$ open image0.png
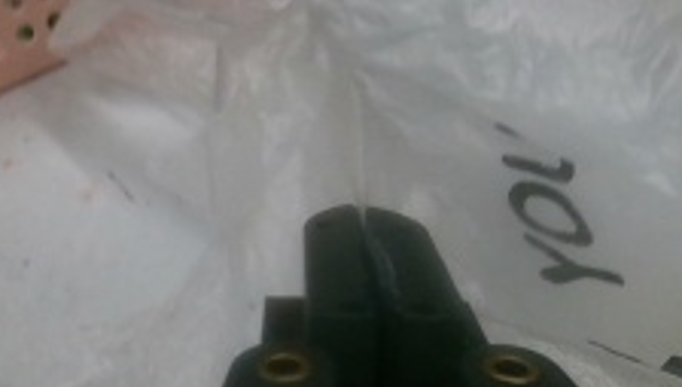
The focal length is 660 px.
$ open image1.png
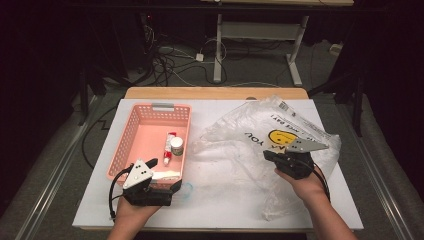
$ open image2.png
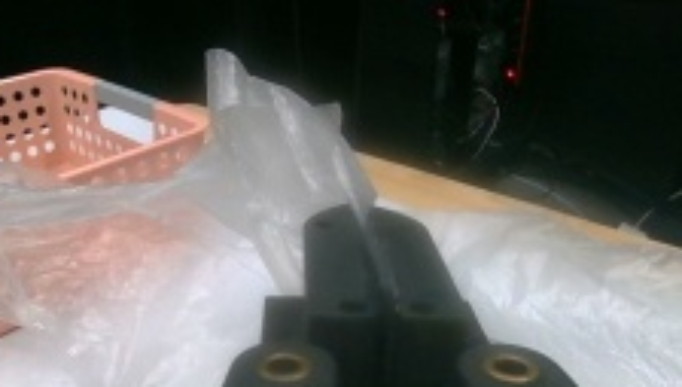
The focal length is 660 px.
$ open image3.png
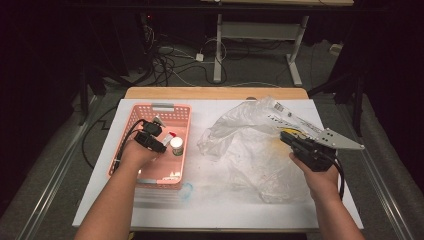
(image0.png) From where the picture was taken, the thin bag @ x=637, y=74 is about 28.2 cm away.
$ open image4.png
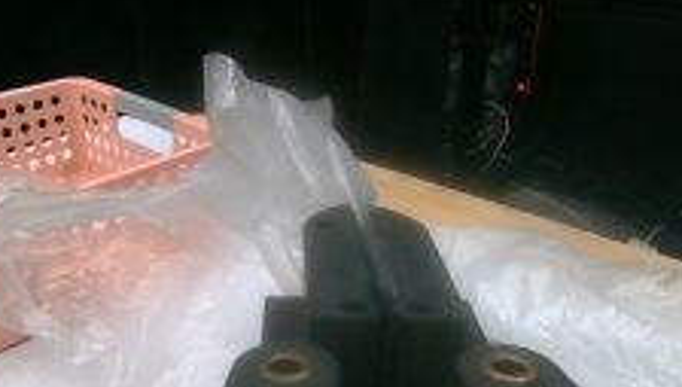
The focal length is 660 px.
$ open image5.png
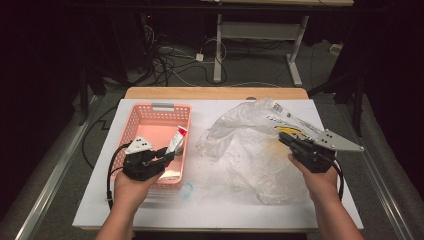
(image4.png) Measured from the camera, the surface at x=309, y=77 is 163.5 cm away.
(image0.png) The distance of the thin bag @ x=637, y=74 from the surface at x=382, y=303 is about 24.0 cm.
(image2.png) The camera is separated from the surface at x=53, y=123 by 54.8 cm.
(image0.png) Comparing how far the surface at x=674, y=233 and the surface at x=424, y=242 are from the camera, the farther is the surface at x=674, y=233.
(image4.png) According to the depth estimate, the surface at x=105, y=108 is 52.4 cm from the camera.
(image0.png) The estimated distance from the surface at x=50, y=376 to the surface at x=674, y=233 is 20.6 cm.
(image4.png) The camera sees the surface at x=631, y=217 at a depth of 179.4 cm.
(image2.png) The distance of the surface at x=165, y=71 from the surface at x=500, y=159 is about 101.0 cm.
